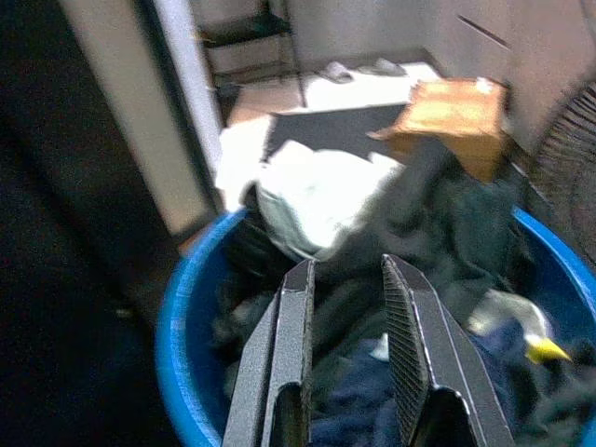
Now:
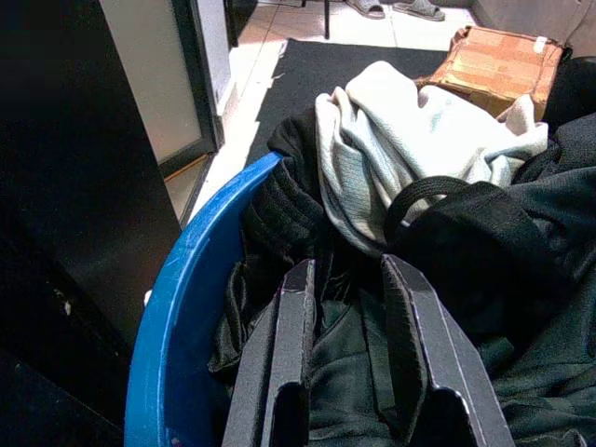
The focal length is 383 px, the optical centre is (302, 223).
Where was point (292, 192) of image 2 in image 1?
[255, 230]
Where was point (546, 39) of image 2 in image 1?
[487, 80]
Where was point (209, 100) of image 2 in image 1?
[208, 176]
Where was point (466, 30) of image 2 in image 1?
[419, 83]
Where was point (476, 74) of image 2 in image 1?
[432, 119]
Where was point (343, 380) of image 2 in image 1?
hidden
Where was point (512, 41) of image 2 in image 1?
[459, 86]
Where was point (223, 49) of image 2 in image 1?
[215, 133]
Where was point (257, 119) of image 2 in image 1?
hidden
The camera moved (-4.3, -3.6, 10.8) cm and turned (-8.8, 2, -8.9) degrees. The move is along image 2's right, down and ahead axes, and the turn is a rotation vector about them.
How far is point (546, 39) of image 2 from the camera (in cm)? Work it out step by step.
Same point in image 1: (487, 80)
Lens distortion: small
Corrected for the turn = (487, 80) rotated by (8.8, -2, 8.9) degrees = (508, 44)
Parallax in x = 508 - 546 = -38 px
Pixels from centre = 508 - 302 = 206 px
Depth = (focal length * move right - pixels from centre * move ahead) / parallax = (383 * (-4.3) - 206 * 10.8) / (-38) = (-1646.9 - 2224.8) / (-38) = -3871.7 / (-38) = 101.9 cm
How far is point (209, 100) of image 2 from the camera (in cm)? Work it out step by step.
Same point in image 1: (208, 176)
Lens distortion: small
Corrected for the turn = (208, 176) rotated by (8.8, -2, 8.9) degrees = (204, 98)
Parallax in x = 204 - 209 = -5 px, too small to triangulate
Depth: about 93.7 cm
